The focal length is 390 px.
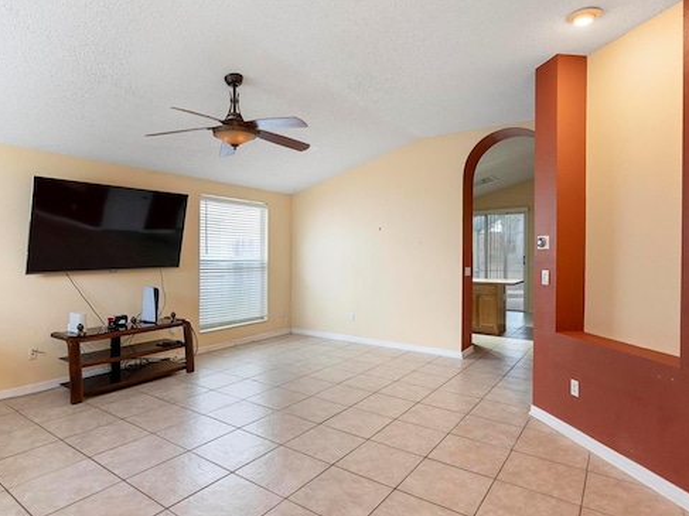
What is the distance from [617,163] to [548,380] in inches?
69.6

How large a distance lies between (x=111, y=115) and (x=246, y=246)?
9.89 feet

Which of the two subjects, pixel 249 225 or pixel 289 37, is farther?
pixel 249 225

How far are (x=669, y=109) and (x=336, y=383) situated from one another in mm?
3603

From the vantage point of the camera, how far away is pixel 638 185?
9.12ft

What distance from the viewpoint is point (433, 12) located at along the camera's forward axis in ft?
8.40

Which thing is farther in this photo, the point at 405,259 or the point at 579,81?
the point at 405,259

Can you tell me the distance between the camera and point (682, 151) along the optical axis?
90.7 inches

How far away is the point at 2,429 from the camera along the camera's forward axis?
3071mm

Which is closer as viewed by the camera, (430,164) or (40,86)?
(40,86)

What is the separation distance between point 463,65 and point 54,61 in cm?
312

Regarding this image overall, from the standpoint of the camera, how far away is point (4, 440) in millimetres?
2883

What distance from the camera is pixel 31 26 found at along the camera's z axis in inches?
92.4

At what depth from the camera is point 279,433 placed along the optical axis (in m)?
3.04

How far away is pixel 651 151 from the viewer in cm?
270

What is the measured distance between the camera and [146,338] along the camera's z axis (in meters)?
4.92

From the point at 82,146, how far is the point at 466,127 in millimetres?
4345

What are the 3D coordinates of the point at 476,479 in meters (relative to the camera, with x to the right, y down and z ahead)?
(0.80, 1.36, 2.43)

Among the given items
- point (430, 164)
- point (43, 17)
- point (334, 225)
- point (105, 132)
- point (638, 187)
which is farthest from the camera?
point (334, 225)

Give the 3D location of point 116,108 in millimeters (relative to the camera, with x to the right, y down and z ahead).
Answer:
(-2037, -1339, 3404)

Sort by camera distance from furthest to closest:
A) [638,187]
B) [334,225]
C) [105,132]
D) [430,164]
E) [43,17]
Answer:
[334,225] > [430,164] > [105,132] > [638,187] > [43,17]

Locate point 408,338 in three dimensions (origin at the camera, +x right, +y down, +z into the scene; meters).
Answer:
(0.90, 1.15, 5.63)

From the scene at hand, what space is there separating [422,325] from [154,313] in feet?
11.3
